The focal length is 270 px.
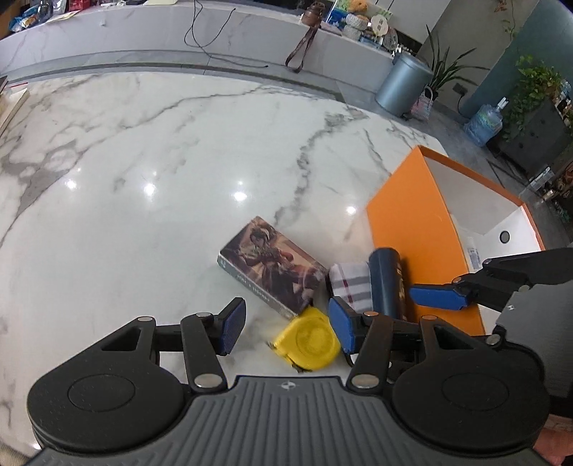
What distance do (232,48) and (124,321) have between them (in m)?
1.598

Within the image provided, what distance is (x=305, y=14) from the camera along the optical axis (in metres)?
1.150

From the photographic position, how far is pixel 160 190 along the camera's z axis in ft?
0.863

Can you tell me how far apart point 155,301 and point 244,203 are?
0.140 meters

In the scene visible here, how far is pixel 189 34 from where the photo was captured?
1116mm

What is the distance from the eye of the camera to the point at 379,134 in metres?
0.466

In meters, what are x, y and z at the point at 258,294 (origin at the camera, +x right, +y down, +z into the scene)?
(-0.026, 0.048, 0.235)

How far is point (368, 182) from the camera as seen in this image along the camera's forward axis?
374 mm

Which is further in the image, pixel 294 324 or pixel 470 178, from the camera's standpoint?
pixel 470 178

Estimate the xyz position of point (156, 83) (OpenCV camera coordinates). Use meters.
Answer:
(-0.223, -0.266, 0.359)

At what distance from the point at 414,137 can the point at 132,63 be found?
143.2cm

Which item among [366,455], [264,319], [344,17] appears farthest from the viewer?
[344,17]

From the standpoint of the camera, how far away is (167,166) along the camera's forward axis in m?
0.281

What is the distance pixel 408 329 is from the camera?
0.303 feet

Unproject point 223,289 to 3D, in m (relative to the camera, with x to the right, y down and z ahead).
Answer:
(-0.058, 0.044, 0.233)

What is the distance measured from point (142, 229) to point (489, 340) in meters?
0.281

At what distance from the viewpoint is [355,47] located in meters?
1.291

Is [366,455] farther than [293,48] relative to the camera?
No

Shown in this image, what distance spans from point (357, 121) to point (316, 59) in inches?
49.64

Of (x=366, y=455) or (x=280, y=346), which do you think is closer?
(x=366, y=455)

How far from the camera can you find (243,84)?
417mm

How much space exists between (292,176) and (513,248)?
40.4 centimetres

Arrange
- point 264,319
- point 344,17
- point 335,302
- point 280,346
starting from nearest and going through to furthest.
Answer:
point 335,302
point 280,346
point 264,319
point 344,17
